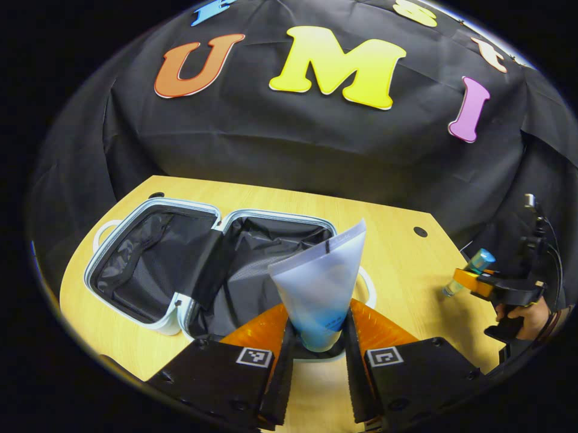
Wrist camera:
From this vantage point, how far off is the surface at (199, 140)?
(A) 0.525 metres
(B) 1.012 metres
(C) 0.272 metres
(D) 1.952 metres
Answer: A
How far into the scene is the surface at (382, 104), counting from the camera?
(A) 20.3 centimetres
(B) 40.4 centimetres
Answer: B
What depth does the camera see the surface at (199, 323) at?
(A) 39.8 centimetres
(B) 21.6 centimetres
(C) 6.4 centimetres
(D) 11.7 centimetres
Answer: B
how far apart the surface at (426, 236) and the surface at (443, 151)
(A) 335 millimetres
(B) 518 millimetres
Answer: A
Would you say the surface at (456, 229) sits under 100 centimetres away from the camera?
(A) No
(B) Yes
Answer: B
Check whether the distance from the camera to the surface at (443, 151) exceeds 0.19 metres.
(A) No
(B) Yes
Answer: B
